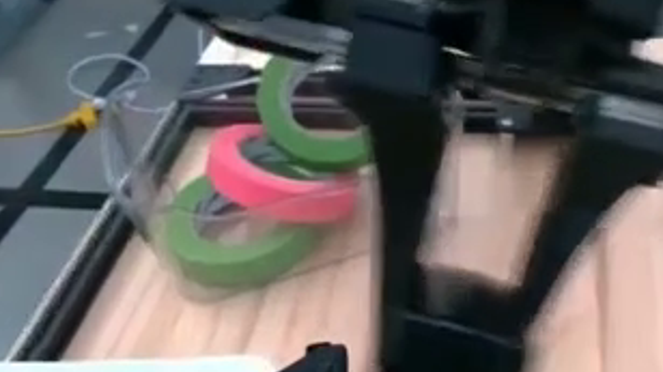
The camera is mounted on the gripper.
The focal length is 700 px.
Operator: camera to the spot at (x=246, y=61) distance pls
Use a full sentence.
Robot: Measured from the camera, the spot at (x=246, y=61) is 79.3 cm away.
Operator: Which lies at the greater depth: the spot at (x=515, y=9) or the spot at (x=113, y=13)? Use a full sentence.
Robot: Between the spot at (x=515, y=9) and the spot at (x=113, y=13), the greater distance from the camera belongs to the spot at (x=113, y=13).
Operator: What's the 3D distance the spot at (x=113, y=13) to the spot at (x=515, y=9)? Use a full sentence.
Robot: The segment joining the spot at (x=113, y=13) and the spot at (x=515, y=9) has a length of 294.9 cm.
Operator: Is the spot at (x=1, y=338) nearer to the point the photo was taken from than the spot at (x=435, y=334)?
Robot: no
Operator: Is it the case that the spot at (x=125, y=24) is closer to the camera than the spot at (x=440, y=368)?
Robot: no
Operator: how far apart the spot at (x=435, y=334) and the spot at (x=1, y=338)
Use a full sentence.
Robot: distance from the spot at (x=435, y=334) to the spot at (x=1, y=338) is roughly 176.0 cm
